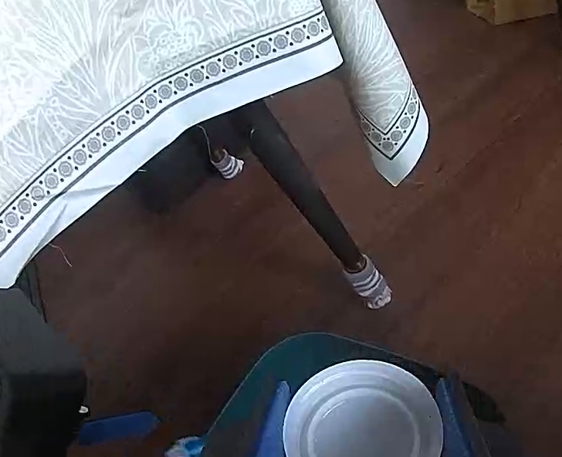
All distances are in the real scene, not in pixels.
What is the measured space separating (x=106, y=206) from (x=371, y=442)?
1.252m

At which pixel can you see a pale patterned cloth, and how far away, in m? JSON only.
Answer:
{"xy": [55, 52], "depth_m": 0.287}

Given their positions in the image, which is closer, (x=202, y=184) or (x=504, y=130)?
(x=504, y=130)

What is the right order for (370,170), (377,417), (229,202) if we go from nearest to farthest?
(377,417)
(370,170)
(229,202)

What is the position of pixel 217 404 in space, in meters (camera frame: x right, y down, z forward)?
(-0.106, 0.273, 0.705)

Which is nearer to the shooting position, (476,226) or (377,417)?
(377,417)

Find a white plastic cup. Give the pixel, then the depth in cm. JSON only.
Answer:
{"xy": [363, 442], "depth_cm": 11.3}

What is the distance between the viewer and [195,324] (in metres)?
0.838

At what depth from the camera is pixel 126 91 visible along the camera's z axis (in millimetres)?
334

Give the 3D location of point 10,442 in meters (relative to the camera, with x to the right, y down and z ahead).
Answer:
(-0.086, 0.062, 0.118)

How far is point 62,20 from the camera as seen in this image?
280 mm

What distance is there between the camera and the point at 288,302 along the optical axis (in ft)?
2.608

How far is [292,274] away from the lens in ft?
2.742

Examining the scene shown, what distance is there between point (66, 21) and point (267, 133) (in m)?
0.278

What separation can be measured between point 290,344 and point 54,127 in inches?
10.06

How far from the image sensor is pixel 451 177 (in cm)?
86.3

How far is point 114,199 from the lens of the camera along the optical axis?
49.68 inches

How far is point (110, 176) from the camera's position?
0.346m

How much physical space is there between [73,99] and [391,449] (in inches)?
12.07
